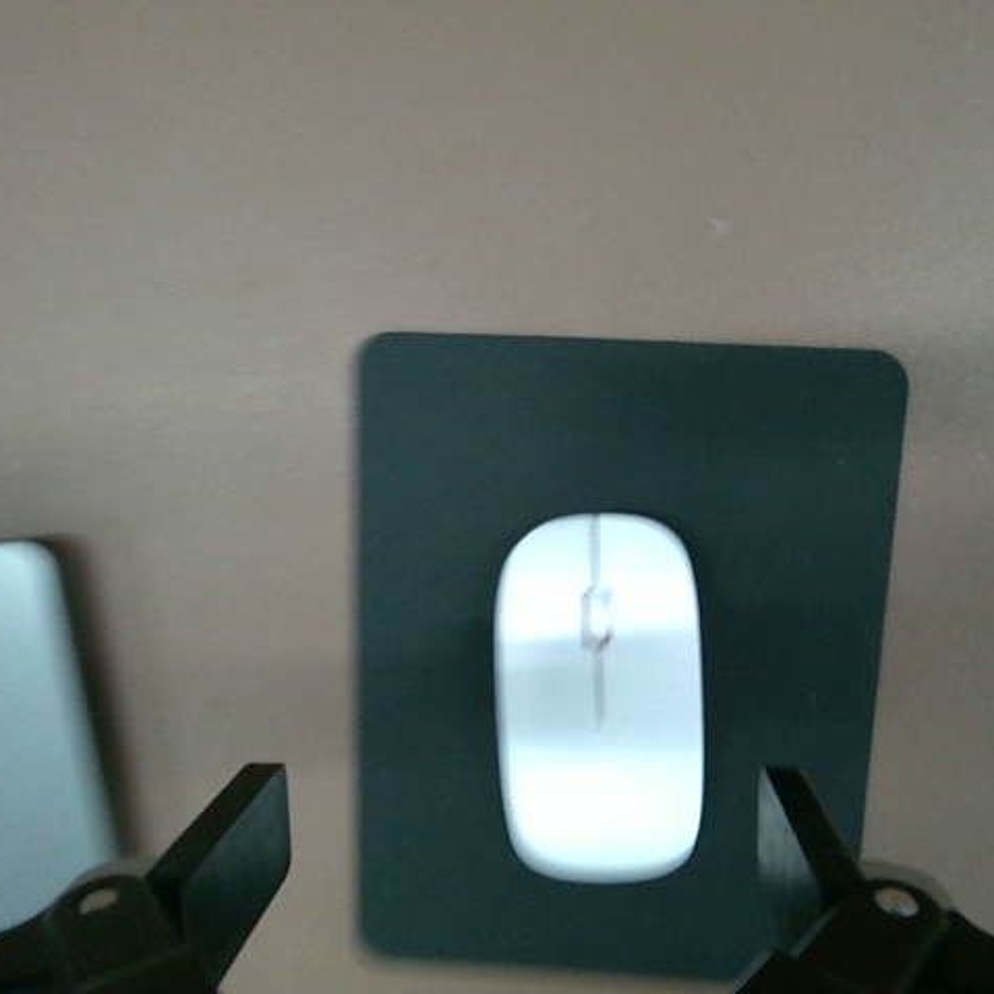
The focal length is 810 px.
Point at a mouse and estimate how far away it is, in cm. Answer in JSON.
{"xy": [597, 609], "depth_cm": 22.4}
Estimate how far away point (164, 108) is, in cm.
23.1
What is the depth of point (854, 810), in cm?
25.7
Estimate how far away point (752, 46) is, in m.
0.225
